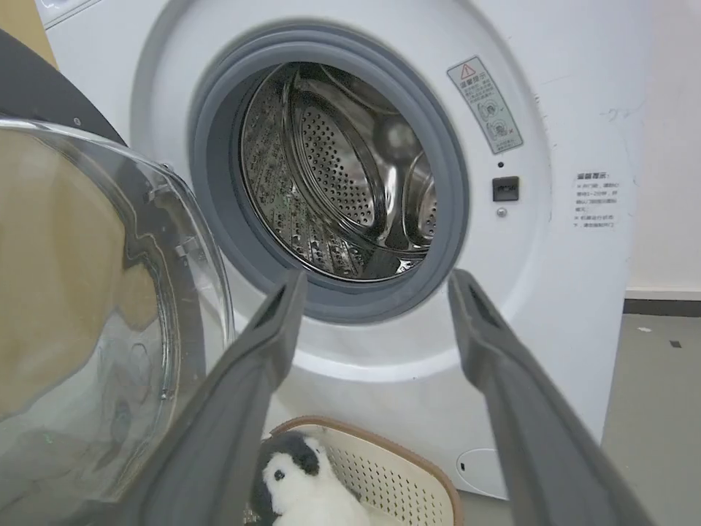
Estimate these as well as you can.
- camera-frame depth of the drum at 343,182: 77 centimetres
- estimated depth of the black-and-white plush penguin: 46 centimetres
